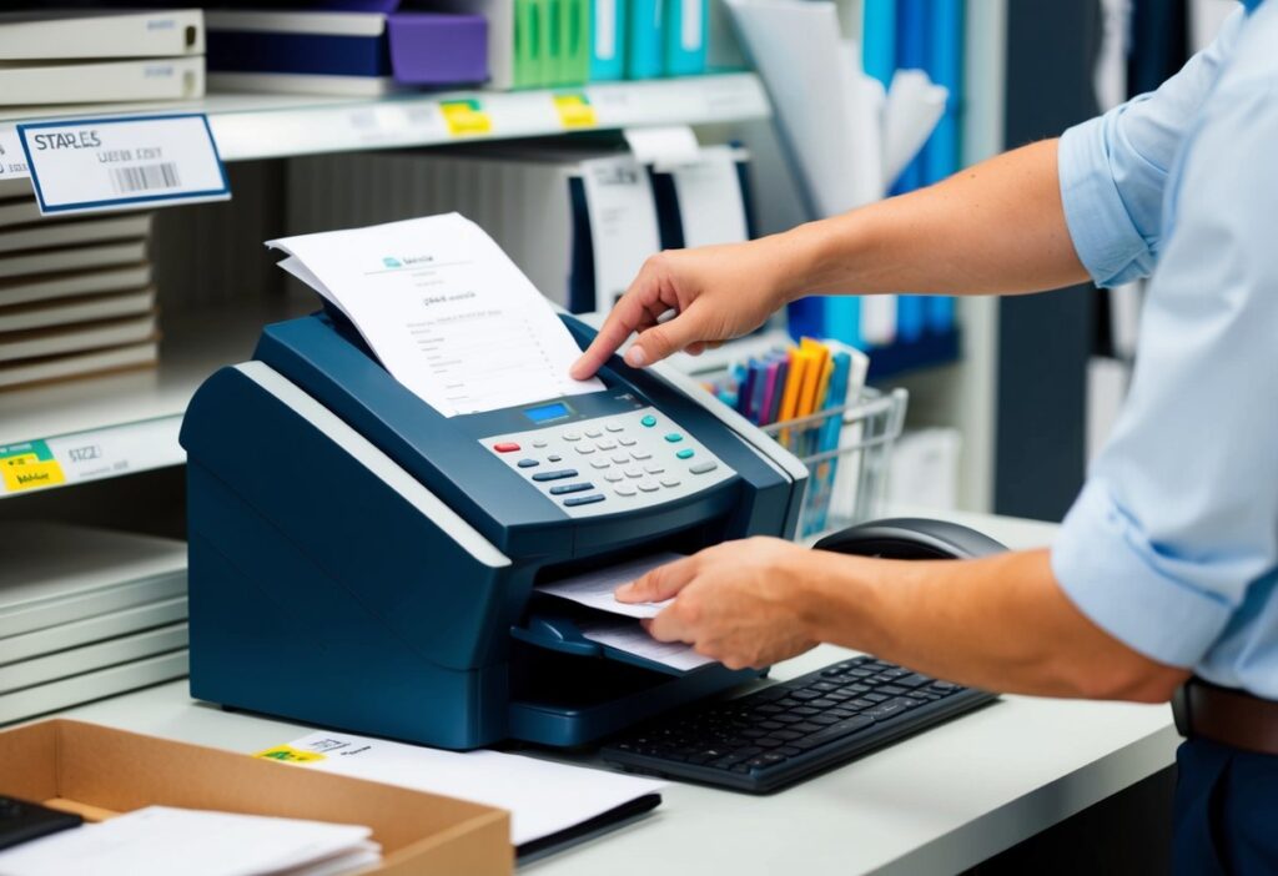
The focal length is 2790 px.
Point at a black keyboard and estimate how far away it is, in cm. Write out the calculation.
Pixel: (794, 725)
Endpoints: (605, 760), (994, 695)
Size in pixels = √((994 − 605)² + (760 − 695)²) = 394 px
Real size ≈ 25.6 cm
Distance = focal length × real size / size in pixels = 2790 × 25.6 / 394 = 181.3 cm
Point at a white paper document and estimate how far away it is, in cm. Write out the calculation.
Pixel: (483, 779)
Endpoints: (288, 746), (659, 789)
Size in pixels = √((659 − 288)² + (789 − 746)²) = 373 px
Real size ≈ 23.0 cm
Distance = focal length × real size / size in pixels = 2790 × 23.0 / 373 = 172.0 cm
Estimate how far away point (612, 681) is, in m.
1.828
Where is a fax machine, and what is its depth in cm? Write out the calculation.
Pixel: (447, 539)
Endpoints: (192, 549), (795, 524)
Size in pixels = √((795 − 192)² + (549 − 524)²) = 604 px
Real size ≈ 38.8 cm
Distance = focal length × real size / size in pixels = 2790 × 38.8 / 604 = 179.2 cm
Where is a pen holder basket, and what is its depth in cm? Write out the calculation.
Pixel: (845, 457)
Endpoints: (805, 538), (876, 391)
Size in pixels = √((876 − 805)² + (538 − 391)²) = 163 px
Real size ≈ 13.4 cm
Distance = focal length × real size / size in pixels = 2790 × 13.4 / 163 = 229.4 cm
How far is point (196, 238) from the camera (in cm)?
247.1
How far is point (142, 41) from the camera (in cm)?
193.8
